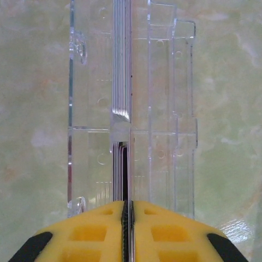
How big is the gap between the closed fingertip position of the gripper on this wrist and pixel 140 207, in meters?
0.015

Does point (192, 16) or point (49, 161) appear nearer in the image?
point (49, 161)

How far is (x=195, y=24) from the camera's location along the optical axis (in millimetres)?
222

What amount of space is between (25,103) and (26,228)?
0.117m

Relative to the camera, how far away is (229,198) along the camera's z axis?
0.218 metres

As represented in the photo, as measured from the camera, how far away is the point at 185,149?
8.48 inches

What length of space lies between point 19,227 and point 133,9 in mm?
239

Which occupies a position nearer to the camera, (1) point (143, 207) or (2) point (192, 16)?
(1) point (143, 207)

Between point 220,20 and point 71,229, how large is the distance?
244 mm

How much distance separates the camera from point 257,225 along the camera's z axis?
219mm

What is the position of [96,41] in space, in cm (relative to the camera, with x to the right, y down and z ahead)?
(-3.4, -8.8, 20.9)

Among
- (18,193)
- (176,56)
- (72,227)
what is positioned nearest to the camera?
(72,227)

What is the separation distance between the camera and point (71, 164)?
0.203m

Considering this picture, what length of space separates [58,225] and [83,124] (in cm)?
14.5

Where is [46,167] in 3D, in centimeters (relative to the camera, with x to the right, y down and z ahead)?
(-8.0, 3.5, 20.1)

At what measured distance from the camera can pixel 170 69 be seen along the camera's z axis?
21.8 centimetres

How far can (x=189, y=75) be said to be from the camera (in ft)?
0.719

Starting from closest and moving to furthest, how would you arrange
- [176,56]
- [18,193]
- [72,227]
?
[72,227], [18,193], [176,56]

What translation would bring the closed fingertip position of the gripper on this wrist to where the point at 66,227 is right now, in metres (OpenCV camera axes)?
(-0.019, 0.000, -0.030)

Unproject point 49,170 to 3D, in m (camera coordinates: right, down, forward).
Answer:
(-0.077, 0.037, 0.201)

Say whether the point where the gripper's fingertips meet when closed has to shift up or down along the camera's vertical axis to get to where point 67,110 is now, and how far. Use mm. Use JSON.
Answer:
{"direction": "up", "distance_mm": 49}

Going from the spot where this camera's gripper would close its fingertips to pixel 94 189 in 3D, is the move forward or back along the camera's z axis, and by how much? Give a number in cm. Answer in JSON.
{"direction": "forward", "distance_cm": 10.8}

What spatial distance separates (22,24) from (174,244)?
0.756 feet

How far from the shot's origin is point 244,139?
0.222 m

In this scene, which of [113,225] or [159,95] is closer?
[113,225]

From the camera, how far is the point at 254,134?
224 mm

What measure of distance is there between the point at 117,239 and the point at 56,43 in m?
0.200
